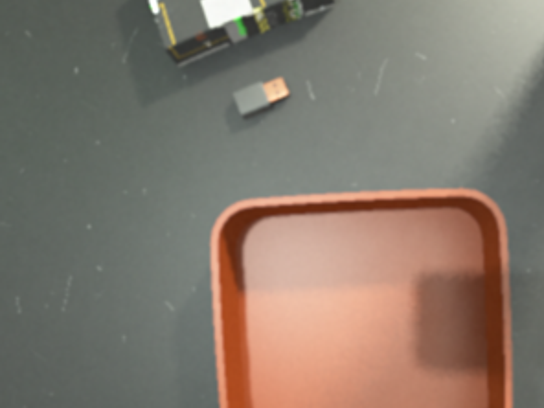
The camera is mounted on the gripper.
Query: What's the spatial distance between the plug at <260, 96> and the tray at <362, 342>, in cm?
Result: Somewhere around 15.4cm.
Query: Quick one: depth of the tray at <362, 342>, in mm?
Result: The depth is 278mm.
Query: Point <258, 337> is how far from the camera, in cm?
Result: The depth is 28.8cm.
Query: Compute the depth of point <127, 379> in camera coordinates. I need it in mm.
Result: I'd say 301mm.
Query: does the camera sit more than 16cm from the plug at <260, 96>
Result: Yep
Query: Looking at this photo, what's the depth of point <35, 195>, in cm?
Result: Point <35, 195> sits about 33.3cm away.
